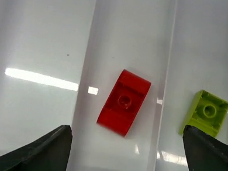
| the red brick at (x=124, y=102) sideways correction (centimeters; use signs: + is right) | -0.2 |
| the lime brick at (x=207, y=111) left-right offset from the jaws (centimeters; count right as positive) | 7.9 |
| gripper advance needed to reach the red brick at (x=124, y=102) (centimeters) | 6.0 |
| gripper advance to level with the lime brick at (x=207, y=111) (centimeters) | 5.6 |
